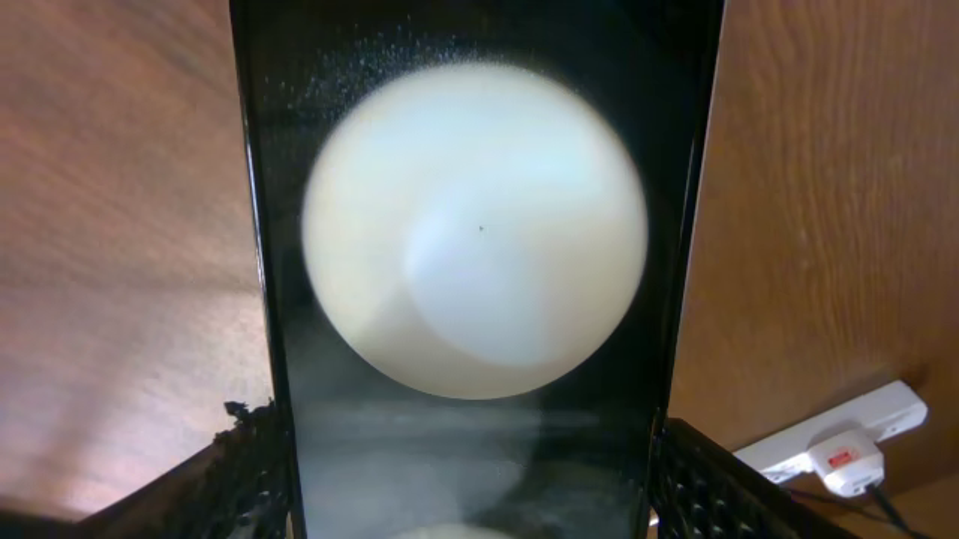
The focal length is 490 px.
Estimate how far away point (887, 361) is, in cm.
40.2
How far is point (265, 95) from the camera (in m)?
0.07
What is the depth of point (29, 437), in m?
0.26
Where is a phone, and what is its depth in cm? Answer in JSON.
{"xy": [520, 463], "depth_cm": 9.1}
